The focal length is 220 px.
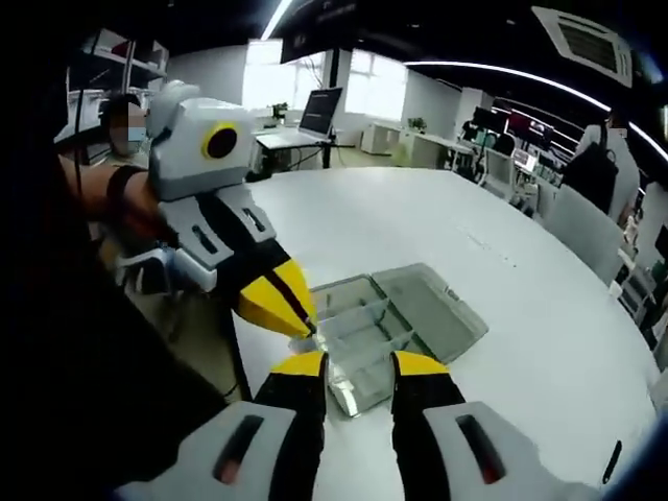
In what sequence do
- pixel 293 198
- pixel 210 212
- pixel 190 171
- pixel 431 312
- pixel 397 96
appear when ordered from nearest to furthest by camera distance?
pixel 190 171 < pixel 210 212 < pixel 431 312 < pixel 293 198 < pixel 397 96

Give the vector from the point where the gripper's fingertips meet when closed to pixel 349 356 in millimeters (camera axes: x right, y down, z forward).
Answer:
(-14, 71, 126)

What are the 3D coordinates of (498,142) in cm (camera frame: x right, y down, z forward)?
(150.3, -115.1, 167.3)

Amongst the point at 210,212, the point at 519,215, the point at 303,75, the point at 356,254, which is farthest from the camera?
the point at 303,75

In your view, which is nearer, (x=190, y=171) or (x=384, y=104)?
(x=190, y=171)

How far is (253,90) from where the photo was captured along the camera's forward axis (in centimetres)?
308.3

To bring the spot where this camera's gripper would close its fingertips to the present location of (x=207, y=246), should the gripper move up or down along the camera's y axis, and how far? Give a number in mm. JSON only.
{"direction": "up", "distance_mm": 60}

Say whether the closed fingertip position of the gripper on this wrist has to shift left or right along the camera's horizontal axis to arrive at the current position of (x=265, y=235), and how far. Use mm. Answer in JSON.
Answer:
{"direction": "left", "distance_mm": 73}

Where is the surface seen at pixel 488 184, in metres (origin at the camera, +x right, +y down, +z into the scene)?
(1.492, -0.766, 1.973)

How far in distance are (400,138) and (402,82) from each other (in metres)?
1.970

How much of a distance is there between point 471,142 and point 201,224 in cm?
477.9

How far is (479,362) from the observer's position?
9.90 inches

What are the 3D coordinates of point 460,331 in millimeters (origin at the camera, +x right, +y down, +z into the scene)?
(155, 109, 272)

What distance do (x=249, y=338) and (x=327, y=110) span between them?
91.2cm

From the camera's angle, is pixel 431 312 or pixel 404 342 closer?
pixel 404 342

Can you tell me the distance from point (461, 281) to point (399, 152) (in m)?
4.270

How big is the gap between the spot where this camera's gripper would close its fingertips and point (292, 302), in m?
0.055

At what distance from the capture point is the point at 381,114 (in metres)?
4.500

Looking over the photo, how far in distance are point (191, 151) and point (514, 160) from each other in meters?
2.325

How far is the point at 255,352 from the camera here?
0.238 meters

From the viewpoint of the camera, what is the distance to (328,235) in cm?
46.4

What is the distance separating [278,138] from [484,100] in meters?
6.050

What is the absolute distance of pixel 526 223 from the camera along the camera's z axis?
0.750m

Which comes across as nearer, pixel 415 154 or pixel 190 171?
pixel 190 171

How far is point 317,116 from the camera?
2.818 ft

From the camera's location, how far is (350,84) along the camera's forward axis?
152.87 inches

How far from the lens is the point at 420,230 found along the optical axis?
53.3cm
